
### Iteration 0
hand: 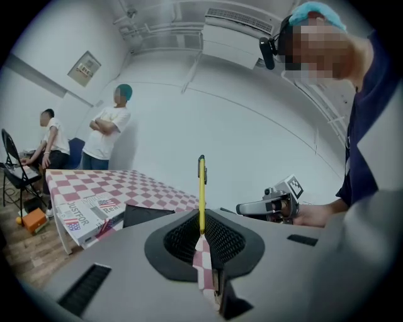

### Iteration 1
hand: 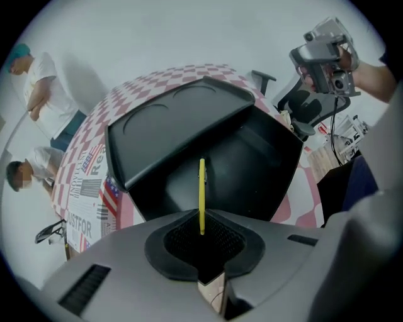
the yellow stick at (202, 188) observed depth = 12.1cm
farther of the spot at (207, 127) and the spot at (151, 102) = the spot at (151, 102)
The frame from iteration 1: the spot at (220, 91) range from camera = 16.0cm
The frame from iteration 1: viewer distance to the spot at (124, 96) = 36.7cm
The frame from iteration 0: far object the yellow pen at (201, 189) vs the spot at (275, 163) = the spot at (275, 163)
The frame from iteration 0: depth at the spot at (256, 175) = 111.1cm
